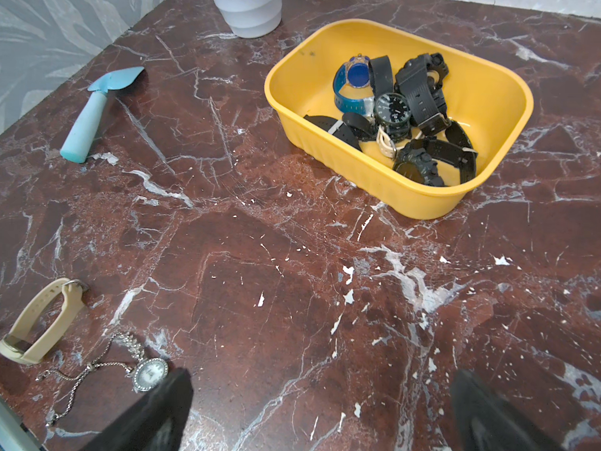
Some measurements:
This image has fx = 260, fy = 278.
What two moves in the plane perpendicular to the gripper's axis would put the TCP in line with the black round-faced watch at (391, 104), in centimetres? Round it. The alignment correction needed for the black round-faced watch at (391, 104) in the end effector's frame is 8 cm right and 7 cm up.
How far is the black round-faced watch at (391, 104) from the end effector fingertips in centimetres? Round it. Measured from the fingertips, the black round-faced watch at (391, 104) is 27 cm away.
